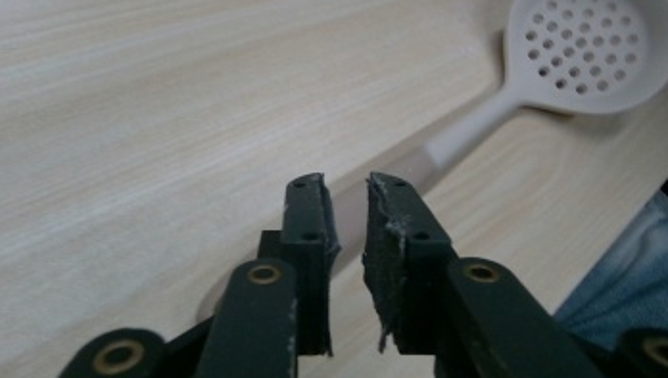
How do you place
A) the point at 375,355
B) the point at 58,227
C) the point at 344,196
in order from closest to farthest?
1. the point at 58,227
2. the point at 375,355
3. the point at 344,196

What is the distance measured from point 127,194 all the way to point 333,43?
14.4 centimetres

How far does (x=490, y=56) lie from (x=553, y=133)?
2.70 inches

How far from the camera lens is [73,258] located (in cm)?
13.9

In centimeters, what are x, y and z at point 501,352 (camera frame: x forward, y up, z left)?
(5.5, -2.1, -2.2)

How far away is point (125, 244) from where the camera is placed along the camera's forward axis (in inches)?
5.79

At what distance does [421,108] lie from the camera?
9.61 inches

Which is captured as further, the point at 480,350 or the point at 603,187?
the point at 603,187

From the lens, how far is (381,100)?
233mm

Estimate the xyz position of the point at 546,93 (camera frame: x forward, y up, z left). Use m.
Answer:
(0.289, 0.066, -0.144)

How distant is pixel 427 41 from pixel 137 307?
233 millimetres

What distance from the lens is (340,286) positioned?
175mm

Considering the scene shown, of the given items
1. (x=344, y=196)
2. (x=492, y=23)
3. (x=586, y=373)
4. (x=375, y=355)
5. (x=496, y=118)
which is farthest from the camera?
(x=492, y=23)

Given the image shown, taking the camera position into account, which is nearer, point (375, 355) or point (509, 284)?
point (509, 284)

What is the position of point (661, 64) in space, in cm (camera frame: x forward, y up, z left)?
(27.9, 8.2, -21.3)

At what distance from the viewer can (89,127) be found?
160 mm

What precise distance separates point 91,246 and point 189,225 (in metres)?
0.034

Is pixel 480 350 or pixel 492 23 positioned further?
pixel 492 23

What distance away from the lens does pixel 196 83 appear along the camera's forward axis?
190 millimetres

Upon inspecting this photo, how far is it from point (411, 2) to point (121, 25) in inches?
7.56

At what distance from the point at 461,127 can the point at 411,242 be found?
19.1 centimetres

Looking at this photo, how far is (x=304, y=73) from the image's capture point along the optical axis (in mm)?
219

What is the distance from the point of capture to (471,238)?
0.214 meters
